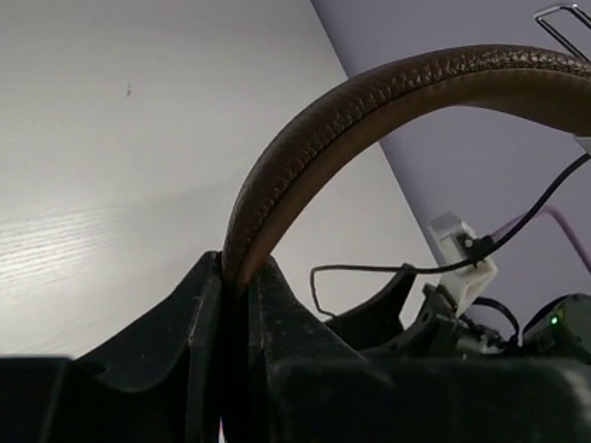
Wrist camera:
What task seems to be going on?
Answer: handling a pair of headphones
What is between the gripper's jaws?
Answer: One end of a curved brown leather band is between the gripper's jaws.
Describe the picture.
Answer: A dark gripper is at a curved brown padded headband with stitching, above a pale surface, with cables and dark equipment on the right.
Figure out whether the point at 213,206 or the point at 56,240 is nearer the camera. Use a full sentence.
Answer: Of the point at 56,240 and the point at 213,206, the shallower in depth is the point at 56,240.
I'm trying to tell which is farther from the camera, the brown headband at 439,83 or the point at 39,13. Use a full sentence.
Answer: Out of the brown headband at 439,83 and the point at 39,13, the one further from the camera is the point at 39,13.
